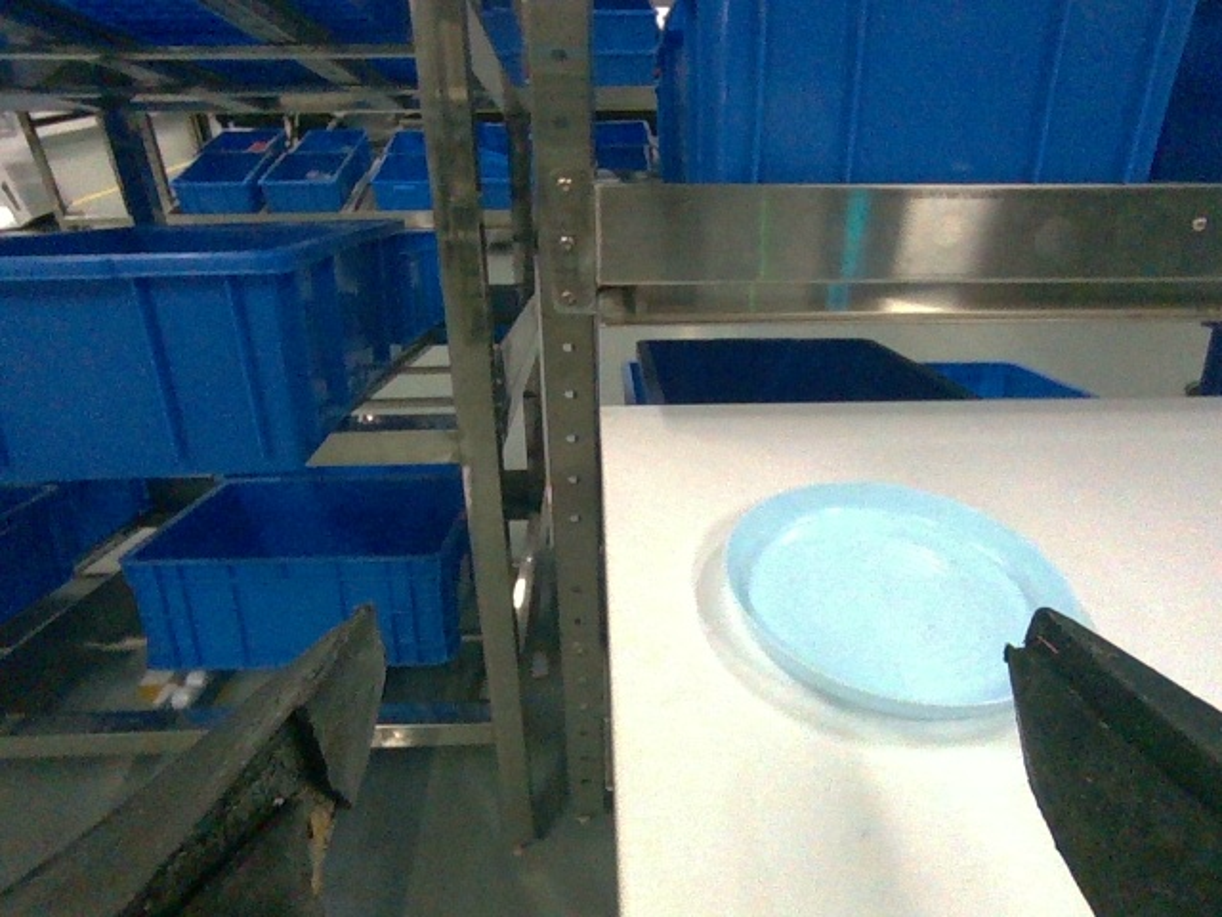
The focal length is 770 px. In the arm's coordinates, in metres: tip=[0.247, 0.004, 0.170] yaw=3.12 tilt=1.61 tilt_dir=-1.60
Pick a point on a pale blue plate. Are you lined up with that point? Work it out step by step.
Pale blue plate: at (888, 598)
Going straight down, the gripper lands: below the picture
Error right in the picture ~ 0.138 m
Error up in the picture ~ 0.261 m
Picture right, in the arm's axes = (cos(yaw), sin(yaw)) = (cos(3.12), sin(3.12)) = (-1.000, 0.022)
Picture up, in the arm's axes = (-sin(yaw), cos(yaw)) = (-0.022, -1.000)
Move = error right * picture right + error up * picture up = 0.138 * (-1.000, 0.022) + 0.261 * (-0.022, -1.000) = (-0.144, -0.258) m
New position = tip + move = (0.247, 0.004) + (-0.144, -0.258) = (0.103, -0.254) m
Length of the move = sqrt((-0.144)**2 + (-0.258)**2) = 0.295 m
Lined up (within 0.02 m)? 0.295 >= 0.02, so no
